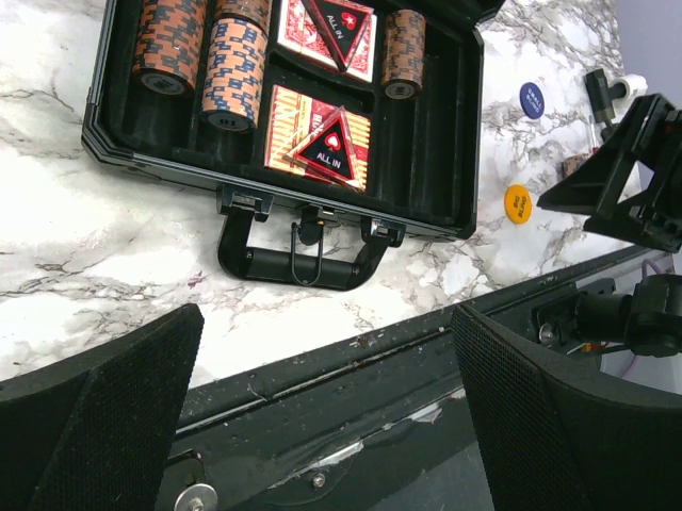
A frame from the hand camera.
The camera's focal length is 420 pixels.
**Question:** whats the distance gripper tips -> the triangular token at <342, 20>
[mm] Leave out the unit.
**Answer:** 296

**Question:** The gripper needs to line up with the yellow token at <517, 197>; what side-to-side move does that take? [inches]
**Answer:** right by 8.6

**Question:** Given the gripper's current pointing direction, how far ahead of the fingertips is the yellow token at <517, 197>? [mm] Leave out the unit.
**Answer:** 305

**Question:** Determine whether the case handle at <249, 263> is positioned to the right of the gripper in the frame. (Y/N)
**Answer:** N

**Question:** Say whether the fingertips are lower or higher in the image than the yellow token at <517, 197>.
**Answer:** lower

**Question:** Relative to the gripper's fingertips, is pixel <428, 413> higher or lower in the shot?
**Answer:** lower

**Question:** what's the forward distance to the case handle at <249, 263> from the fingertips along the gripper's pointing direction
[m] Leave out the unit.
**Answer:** 0.114

